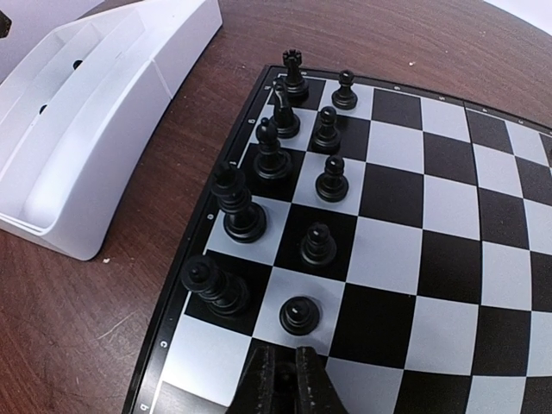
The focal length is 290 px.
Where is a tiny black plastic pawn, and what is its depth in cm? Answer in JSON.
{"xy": [299, 313], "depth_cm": 10.4}
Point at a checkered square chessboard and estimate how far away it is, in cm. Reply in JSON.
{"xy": [448, 215], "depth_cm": 12.6}
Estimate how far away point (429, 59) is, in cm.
21.2
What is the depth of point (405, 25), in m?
0.245
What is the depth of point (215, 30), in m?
0.251
